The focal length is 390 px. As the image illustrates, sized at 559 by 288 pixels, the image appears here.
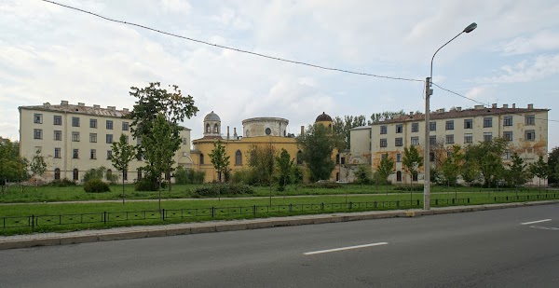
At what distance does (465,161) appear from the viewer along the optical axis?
60.0 meters

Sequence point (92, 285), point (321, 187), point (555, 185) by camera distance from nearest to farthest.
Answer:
point (92, 285) < point (321, 187) < point (555, 185)

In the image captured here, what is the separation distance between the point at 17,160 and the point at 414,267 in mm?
43215

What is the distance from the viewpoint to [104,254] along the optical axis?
8875mm

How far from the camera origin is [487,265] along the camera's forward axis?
7.80m

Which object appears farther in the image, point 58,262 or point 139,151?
point 139,151

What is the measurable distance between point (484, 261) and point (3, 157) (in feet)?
120

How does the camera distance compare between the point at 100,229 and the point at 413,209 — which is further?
the point at 413,209

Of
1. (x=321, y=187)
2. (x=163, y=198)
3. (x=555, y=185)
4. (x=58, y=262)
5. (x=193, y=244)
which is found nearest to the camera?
(x=58, y=262)

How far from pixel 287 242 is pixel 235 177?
4419cm

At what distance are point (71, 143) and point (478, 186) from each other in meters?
64.3

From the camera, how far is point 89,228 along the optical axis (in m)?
12.0

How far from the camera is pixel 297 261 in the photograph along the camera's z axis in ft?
26.2

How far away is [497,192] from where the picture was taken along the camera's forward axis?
1668 inches

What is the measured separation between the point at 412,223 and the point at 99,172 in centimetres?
5271

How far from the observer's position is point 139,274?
6.97 meters

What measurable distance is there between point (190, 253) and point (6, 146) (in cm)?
3374

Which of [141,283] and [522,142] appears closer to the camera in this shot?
[141,283]

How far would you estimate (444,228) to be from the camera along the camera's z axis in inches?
529

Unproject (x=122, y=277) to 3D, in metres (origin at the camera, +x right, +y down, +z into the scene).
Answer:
(-2.71, 2.30, 6.78)

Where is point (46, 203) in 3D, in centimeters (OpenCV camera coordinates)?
(-1308, 334, 2206)

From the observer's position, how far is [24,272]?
7242mm

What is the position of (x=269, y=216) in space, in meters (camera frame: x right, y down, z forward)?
(-0.39, 2.90, 15.69)
